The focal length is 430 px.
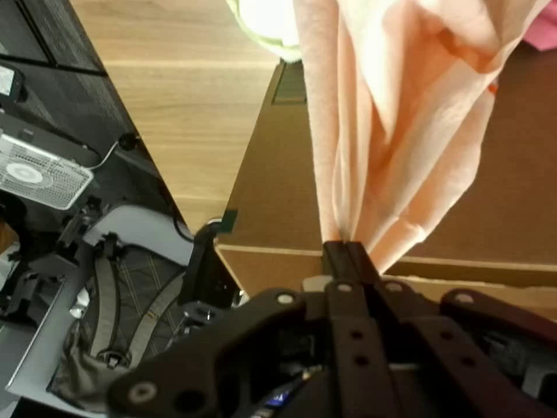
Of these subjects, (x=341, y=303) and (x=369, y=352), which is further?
(x=341, y=303)

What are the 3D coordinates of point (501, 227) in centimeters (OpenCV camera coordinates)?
(15.7, 1.3, 30.4)

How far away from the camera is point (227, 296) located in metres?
0.770

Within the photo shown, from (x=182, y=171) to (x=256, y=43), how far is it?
29.3cm

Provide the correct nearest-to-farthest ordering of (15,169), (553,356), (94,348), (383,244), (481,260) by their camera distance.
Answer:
1. (553,356)
2. (383,244)
3. (481,260)
4. (94,348)
5. (15,169)

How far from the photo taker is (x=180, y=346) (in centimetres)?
9.8

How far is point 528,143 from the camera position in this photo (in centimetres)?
34.6

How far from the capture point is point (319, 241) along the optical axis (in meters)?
0.330

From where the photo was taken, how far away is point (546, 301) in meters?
0.597

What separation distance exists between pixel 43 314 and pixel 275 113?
6.414 ft

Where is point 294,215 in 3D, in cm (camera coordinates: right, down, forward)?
(1.3, 0.5, 35.2)

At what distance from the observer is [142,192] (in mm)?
2022

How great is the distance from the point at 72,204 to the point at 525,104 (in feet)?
7.165

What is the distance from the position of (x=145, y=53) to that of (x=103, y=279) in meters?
1.047

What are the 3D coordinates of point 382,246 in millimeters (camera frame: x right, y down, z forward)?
(44, 16, 181)

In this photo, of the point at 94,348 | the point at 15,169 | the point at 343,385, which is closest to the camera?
the point at 343,385

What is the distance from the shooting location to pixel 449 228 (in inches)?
12.32

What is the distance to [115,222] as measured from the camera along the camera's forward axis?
4.363ft

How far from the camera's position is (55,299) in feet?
4.651

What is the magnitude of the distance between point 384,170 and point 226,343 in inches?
4.02

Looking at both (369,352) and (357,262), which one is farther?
(357,262)

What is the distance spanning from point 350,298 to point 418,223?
0.245 ft

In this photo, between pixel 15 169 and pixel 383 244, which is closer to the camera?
pixel 383 244
